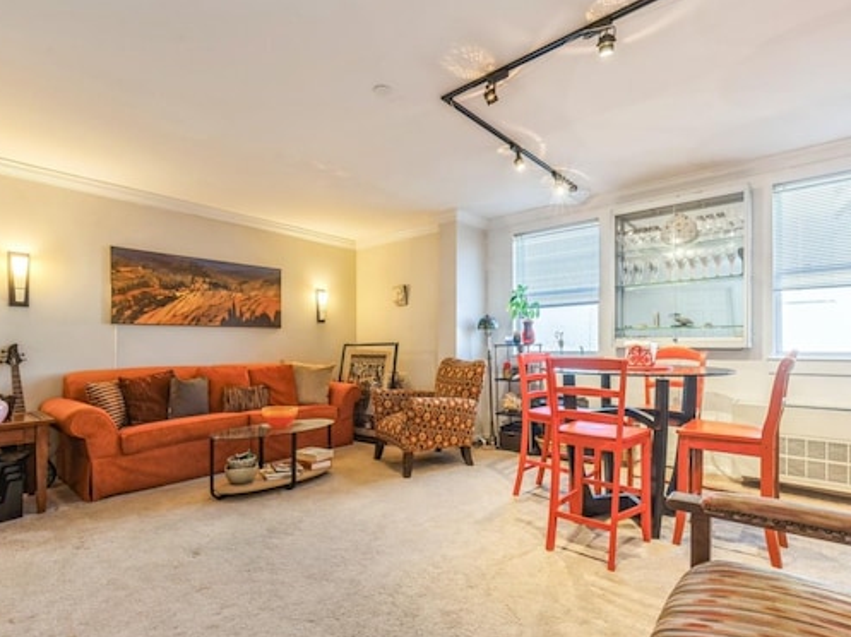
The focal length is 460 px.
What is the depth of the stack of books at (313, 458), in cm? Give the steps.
Edges: (296, 457), (333, 457)
True size: about 30.4 cm
Size in pixels = 333 - 296 = 37 px
Distance from the camera = focal length * true size / size in pixels = 460 * 30.4 / 37 = 377.9 cm
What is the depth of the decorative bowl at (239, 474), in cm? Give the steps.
Edges: (224, 474), (258, 471)
True size: about 24.6 cm
Size in pixels = sqrt((258 - 224)^2 + (474 - 471)^2) = 34 px
Distance from the camera = focal length * true size / size in pixels = 460 * 24.6 / 34 = 332.8 cm
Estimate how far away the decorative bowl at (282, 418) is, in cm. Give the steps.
Edges: (261, 415), (297, 415)
True size: about 27.9 cm
Size in pixels = 297 - 261 = 36 px
Distance from the camera = focal length * true size / size in pixels = 460 * 27.9 / 36 = 356.5 cm
